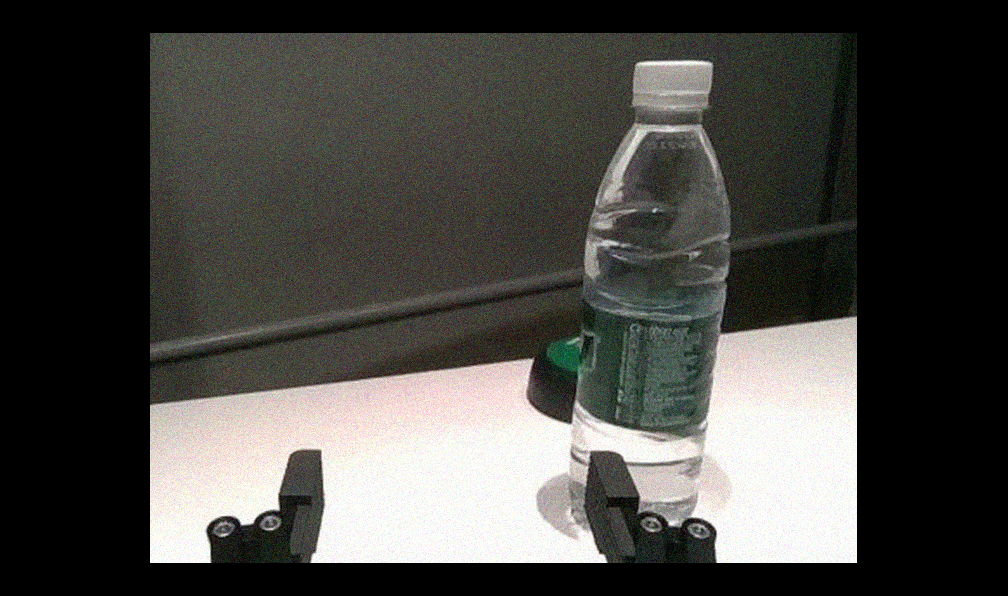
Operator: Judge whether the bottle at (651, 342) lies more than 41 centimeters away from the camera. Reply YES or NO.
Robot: NO
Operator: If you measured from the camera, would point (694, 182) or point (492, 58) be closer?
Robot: point (694, 182)
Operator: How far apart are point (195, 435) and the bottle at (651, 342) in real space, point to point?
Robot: 28.9 centimeters
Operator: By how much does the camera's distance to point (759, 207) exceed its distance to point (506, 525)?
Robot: 97.8 centimeters
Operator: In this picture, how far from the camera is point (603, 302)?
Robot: 30.4 centimeters
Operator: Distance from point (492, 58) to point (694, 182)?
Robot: 71.2 centimeters
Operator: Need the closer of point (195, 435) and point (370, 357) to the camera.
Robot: point (195, 435)
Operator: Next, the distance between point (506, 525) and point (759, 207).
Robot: 112.1 centimeters
